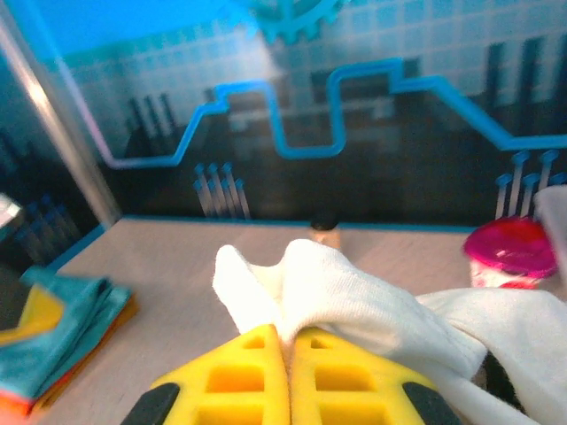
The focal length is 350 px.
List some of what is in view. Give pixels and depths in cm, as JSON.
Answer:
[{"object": "large white cloth t-shirt", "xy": [354, 302], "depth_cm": 9.0}]

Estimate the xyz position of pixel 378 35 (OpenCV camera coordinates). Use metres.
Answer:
(0.141, -0.270, 0.515)

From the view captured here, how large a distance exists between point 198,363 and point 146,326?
561 mm

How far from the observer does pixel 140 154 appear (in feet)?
2.678

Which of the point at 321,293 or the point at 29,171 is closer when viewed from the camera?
the point at 321,293

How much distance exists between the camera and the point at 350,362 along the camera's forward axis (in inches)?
2.78

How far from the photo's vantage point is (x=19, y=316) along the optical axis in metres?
0.261

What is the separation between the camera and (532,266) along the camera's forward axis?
15.02 inches

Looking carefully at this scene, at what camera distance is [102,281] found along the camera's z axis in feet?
1.826

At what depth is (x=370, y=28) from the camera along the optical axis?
51.4 centimetres

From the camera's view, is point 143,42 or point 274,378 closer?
point 274,378

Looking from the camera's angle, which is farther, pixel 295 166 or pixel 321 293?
pixel 295 166

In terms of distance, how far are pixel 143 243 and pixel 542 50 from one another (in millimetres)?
803

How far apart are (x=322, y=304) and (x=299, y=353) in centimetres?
1.7

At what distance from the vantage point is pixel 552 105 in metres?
0.486

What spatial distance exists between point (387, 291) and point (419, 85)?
1.703ft

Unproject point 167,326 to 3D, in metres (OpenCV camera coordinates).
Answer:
(-0.189, 0.178, 0.558)

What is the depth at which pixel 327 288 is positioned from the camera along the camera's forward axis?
9.2cm
